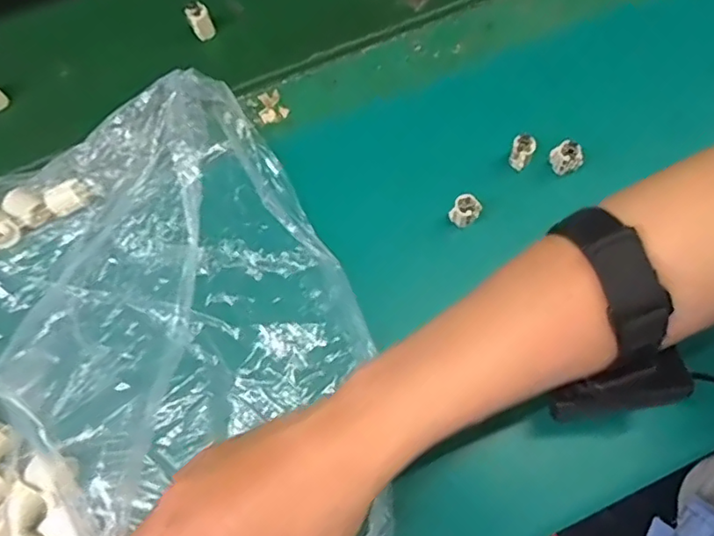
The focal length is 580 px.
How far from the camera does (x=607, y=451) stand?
1.142ft

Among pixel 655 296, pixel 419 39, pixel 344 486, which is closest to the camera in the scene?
pixel 655 296

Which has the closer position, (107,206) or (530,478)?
(530,478)

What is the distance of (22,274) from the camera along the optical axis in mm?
389

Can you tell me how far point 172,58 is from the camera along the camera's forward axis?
46.7 cm

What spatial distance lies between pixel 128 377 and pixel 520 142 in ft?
0.929

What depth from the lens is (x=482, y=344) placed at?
0.843 ft

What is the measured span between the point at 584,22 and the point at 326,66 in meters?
0.203

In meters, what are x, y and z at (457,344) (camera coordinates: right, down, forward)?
(0.046, 0.035, 0.261)

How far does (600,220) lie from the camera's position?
24.5cm

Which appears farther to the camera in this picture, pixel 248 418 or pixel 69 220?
pixel 69 220

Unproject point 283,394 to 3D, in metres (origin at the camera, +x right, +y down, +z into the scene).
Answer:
(-0.042, 0.076, 0.350)

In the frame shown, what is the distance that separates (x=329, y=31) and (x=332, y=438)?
329mm

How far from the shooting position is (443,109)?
1.404ft

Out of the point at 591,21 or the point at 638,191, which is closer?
the point at 638,191

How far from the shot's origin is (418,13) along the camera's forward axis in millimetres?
454

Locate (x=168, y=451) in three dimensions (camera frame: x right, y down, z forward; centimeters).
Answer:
(-10.8, 10.7, 34.9)

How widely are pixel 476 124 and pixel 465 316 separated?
0.217 meters

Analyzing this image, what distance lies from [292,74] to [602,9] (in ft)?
0.800

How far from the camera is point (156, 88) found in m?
0.375

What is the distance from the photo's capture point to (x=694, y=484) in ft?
1.410

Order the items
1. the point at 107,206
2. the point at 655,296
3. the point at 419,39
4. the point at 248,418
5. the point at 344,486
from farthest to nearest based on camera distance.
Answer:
1. the point at 419,39
2. the point at 107,206
3. the point at 248,418
4. the point at 344,486
5. the point at 655,296
